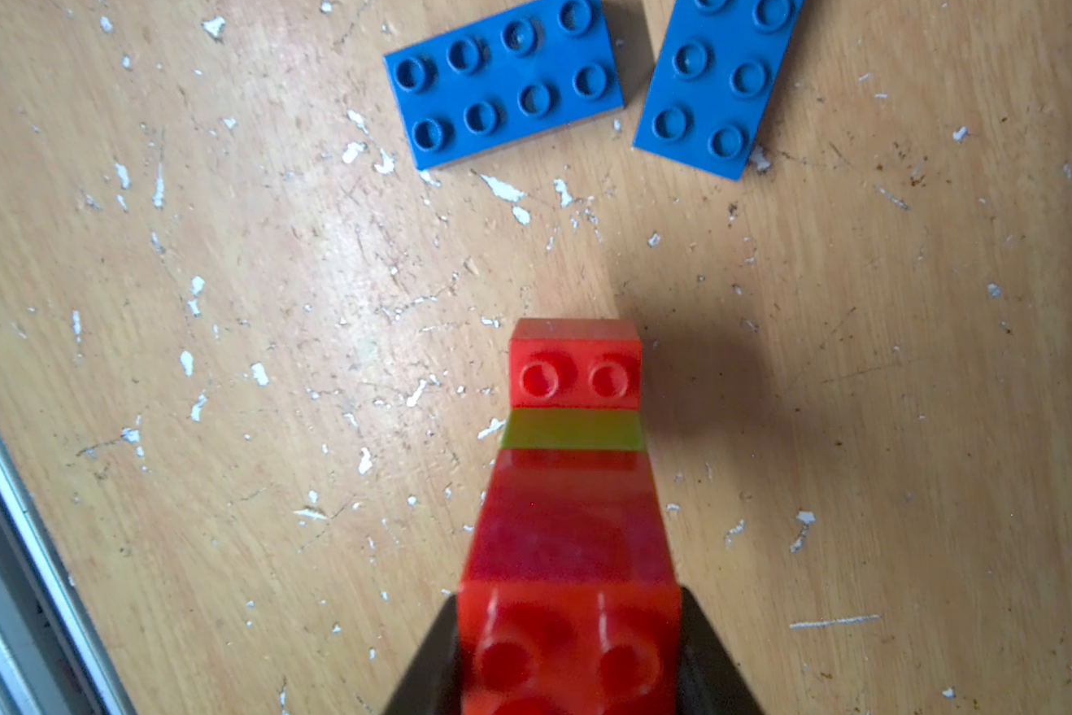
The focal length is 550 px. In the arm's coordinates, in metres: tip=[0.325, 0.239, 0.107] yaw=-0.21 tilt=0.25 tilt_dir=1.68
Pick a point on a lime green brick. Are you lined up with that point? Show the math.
Lime green brick: pixel (572, 433)
Where the gripper would land: (555, 621)
Offset right in the picture ≈ 0.001 m
Offset up in the picture ≈ 0.020 m
Picture right, in the arm's axes = (cos(yaw), sin(yaw)) = (cos(-0.21), sin(-0.21)) = (0.978, -0.208)
Picture up, in the arm's axes = (-sin(yaw), cos(yaw)) = (0.208, 0.978)
Move = offset right × picture right + offset up × picture up = 0.001 × (0.978, -0.208) + 0.020 × (0.208, 0.978) = (0.005, 0.019) m
Target = tip + move = (0.325, 0.239) + (0.005, 0.019) = (0.330, 0.258) m
Distance to move = √(0.005² + 0.019²) = 0.01965 m
Lined up (within 0.02 m)? 0.01965 < 0.02, so yes
